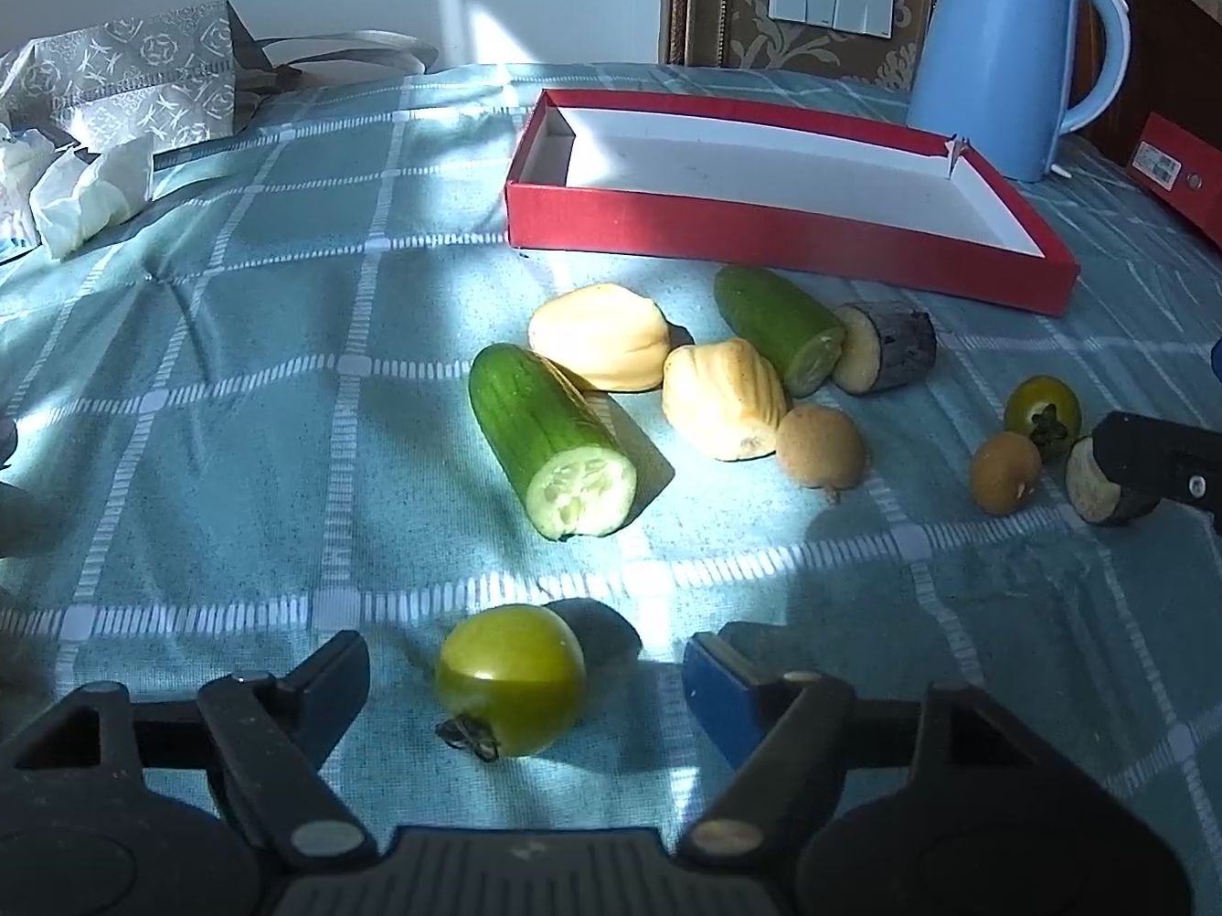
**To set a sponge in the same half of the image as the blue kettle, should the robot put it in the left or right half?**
right

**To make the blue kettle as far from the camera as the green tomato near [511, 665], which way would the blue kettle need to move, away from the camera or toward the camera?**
toward the camera

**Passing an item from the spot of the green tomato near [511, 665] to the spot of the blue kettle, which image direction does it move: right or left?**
right

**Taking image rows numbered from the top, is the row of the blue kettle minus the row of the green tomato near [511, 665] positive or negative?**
negative

